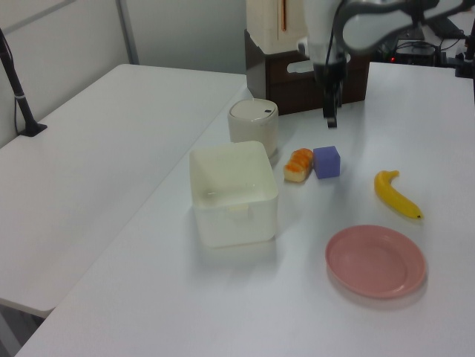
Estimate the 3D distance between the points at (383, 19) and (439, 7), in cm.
9.4
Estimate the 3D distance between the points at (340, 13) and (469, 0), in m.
0.219
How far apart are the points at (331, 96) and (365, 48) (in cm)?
17.3
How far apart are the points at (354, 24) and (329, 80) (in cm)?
20.6
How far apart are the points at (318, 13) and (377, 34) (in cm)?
14.8
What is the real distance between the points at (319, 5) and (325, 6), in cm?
1.2
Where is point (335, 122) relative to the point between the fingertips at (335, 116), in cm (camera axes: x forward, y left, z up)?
-4.8, 1.0, -2.1
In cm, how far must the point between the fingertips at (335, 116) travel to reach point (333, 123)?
6.0
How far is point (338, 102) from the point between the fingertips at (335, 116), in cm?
7.8
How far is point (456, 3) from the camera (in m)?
0.787
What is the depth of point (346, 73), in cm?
104.1
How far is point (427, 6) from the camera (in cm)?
79.7
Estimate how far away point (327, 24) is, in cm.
94.3
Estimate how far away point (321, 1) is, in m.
0.915
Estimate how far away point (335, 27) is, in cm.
87.0
